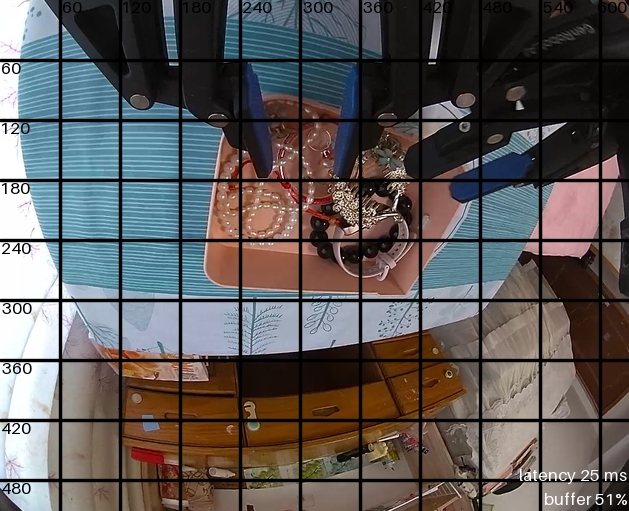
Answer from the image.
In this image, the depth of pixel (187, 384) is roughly 61 cm.
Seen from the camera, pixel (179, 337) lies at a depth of 25 cm.
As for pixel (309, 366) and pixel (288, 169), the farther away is pixel (309, 366).
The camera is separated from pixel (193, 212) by 17 cm.
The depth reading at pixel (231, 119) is 7 cm.
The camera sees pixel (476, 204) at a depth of 24 cm.
